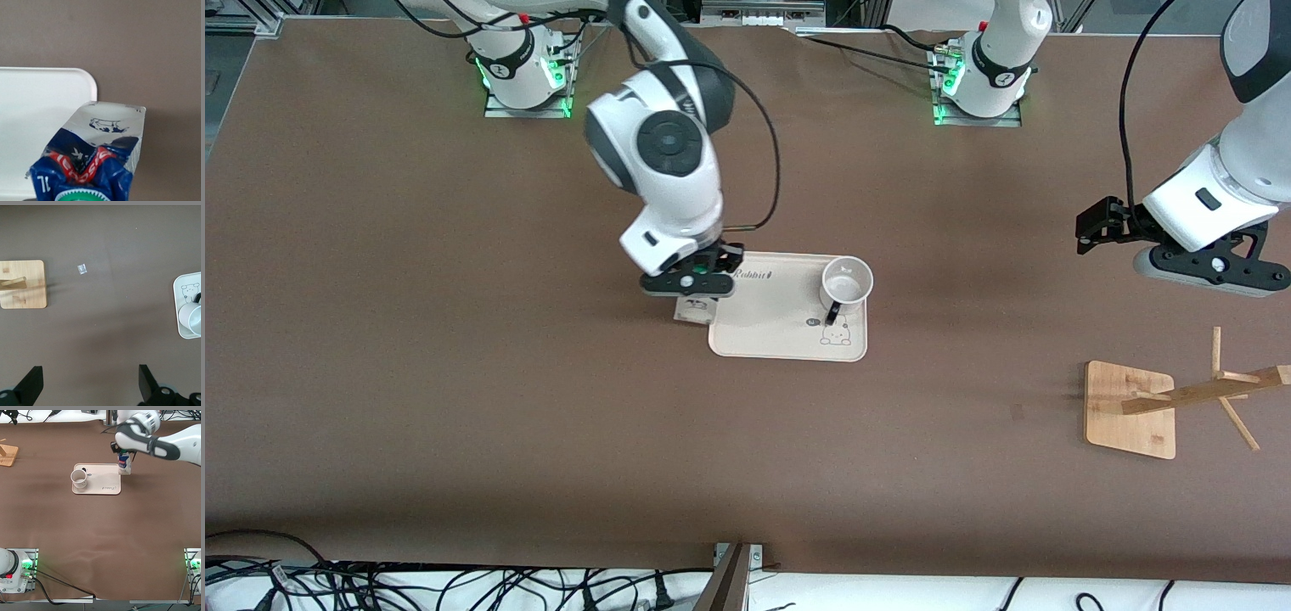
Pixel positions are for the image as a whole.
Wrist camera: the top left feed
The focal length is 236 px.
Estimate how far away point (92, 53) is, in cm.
35.9
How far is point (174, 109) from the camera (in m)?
0.37
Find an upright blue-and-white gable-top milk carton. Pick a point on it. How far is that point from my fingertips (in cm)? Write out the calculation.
Where the fingertips would meet: at (85, 191), depth: about 16.4 cm
Upright blue-and-white gable-top milk carton: at (97, 162), depth: about 11.7 cm
Forward = object depth - fingertip depth = 11.7 - 16.4 = -4.7 cm
Right of the fingertips: about 0.9 cm
Down from the fingertips: about -3.1 cm
Total distance = sqrt(forward^2 + right^2 + down^2) = sqrt((-4.7)^2 + 0.9^2 + (-3.1)^2) = 5.7 cm
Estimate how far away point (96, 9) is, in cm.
35.0
